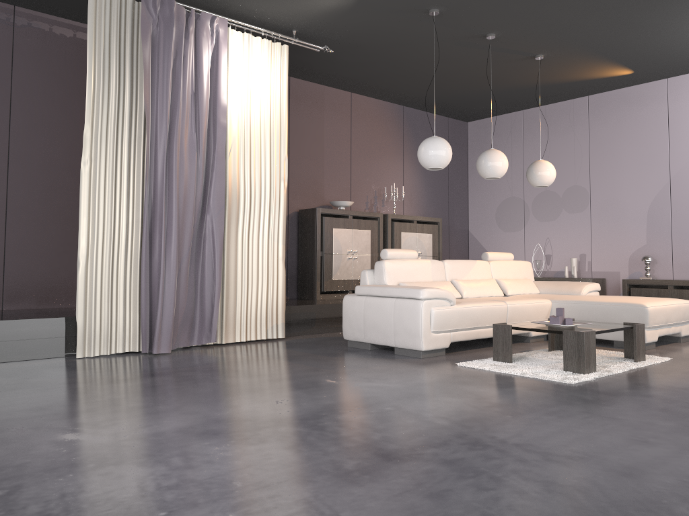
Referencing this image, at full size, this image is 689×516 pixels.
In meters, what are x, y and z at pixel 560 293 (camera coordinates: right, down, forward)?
(2.27, 0.69, 6.25)

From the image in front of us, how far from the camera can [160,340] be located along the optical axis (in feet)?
15.3

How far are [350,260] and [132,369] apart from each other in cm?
362

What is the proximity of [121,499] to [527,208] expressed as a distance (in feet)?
25.3

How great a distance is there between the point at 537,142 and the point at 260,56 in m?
4.65

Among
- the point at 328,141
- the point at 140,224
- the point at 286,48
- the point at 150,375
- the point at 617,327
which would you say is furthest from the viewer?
the point at 328,141

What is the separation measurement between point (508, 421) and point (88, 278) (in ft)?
10.8

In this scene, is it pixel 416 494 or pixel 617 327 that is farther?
pixel 617 327

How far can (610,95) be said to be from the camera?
778cm

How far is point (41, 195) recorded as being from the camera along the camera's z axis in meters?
5.38

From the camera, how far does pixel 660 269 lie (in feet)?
23.7

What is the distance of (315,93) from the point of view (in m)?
7.51

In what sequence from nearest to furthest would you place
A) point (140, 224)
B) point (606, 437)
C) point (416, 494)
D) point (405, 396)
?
point (416, 494), point (606, 437), point (405, 396), point (140, 224)

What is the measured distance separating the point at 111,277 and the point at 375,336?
2.12m

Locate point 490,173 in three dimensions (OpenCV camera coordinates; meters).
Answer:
(1.40, -0.53, 5.74)

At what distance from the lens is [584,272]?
795 cm

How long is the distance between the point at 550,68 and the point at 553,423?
17.3ft

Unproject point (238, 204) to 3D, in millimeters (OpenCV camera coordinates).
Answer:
(-958, -217, 5388)

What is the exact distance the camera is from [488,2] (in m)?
5.19

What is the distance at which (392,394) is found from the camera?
3262mm

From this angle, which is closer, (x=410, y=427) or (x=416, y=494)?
(x=416, y=494)

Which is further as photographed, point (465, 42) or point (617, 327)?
point (465, 42)

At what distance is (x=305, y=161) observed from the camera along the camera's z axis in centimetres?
736
